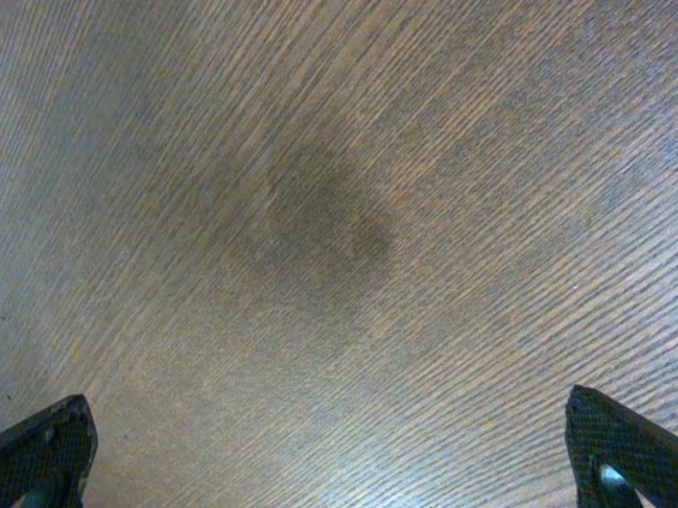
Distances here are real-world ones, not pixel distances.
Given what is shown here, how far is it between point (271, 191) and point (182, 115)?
0.159ft

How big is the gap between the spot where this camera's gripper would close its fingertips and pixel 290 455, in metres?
0.128

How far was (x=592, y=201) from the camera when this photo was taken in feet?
0.480

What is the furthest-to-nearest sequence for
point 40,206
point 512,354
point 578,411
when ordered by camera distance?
point 40,206 → point 512,354 → point 578,411

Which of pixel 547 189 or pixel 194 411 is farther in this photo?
pixel 194 411

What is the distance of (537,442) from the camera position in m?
0.172

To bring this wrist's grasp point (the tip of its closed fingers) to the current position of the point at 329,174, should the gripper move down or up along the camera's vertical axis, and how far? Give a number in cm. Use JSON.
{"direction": "up", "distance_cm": 6.4}

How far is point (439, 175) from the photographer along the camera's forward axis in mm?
158

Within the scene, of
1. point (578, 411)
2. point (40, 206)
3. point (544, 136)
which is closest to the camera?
point (578, 411)

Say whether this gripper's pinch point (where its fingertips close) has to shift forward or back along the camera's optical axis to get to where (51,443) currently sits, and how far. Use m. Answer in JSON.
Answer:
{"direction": "back", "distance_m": 0.022}

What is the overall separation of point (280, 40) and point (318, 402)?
0.474ft

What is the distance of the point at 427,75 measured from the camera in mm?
151

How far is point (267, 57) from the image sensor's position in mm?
164

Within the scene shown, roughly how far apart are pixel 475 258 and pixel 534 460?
0.080 metres

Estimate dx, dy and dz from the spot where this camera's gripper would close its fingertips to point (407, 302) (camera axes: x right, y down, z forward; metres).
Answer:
(0.031, -0.016, 0.078)

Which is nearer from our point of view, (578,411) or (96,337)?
(578,411)

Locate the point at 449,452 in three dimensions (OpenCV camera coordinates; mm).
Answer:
(43, 78, 183)

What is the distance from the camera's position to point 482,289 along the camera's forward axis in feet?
0.537

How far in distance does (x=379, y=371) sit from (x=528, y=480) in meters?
0.068

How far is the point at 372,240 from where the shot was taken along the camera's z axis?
170 millimetres

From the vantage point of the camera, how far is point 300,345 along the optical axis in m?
0.191

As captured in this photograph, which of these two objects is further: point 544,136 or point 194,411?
point 194,411

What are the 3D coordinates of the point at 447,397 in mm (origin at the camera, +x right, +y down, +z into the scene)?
(41, 55, 178)

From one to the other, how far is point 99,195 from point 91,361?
0.091 m

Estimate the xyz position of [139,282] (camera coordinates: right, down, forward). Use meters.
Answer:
(-0.093, 0.014, 0.209)

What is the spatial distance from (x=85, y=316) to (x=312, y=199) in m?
0.140

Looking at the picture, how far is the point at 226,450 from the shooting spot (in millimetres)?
219
